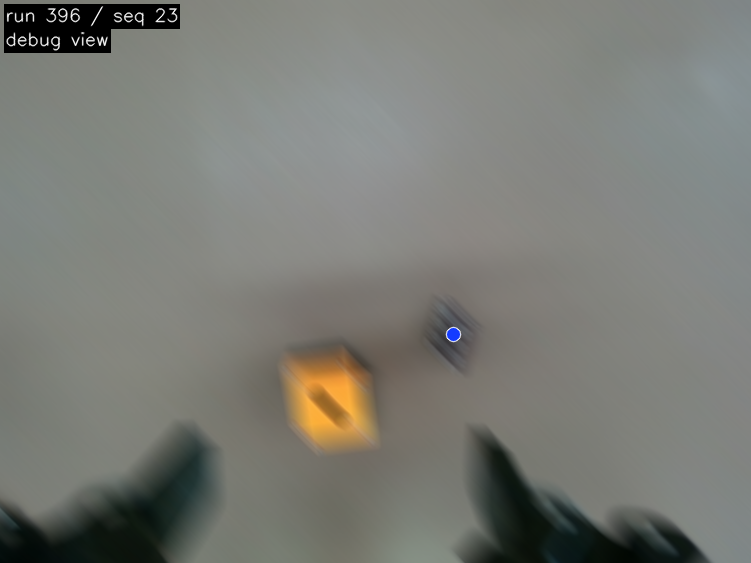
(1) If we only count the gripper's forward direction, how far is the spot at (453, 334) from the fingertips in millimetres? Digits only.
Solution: 352
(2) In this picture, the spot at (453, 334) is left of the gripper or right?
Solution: right
